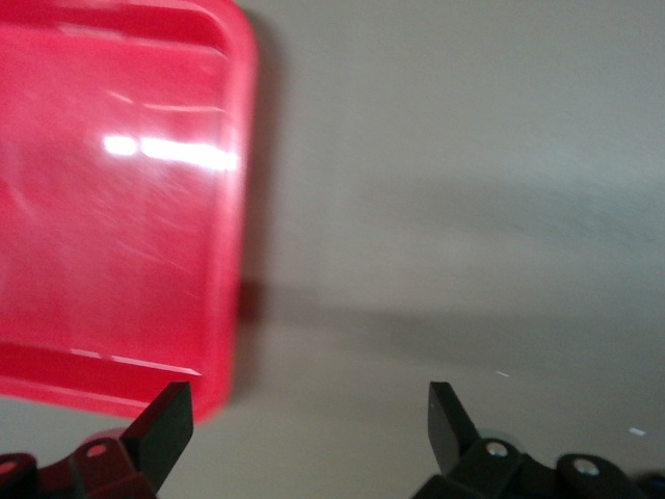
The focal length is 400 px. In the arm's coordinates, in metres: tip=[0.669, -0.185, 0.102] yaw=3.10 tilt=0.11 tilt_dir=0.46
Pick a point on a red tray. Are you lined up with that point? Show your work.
Red tray: pixel (128, 94)
Where the gripper would land: (335, 324)
Error right in the picture: about -0.128 m
Error up in the picture: about 0.152 m
Picture right, in the arm's axes = (cos(yaw), sin(yaw)) = (cos(3.10), sin(3.10)) = (-0.999, 0.042)
Picture up, in the arm's axes = (-sin(yaw), cos(yaw)) = (-0.042, -0.999)
Move = error right * picture right + error up * picture up = -0.128 * (-0.999, 0.042) + 0.152 * (-0.042, -0.999) = (0.121, -0.157) m
Goal = tip + move = (0.669, -0.185) + (0.121, -0.157) = (0.790, -0.342) m
Length of the move = sqrt(0.121^2 + (-0.157)^2) = 0.198 m
Lined up (within 0.02 m)? 0.198 >= 0.02, so no
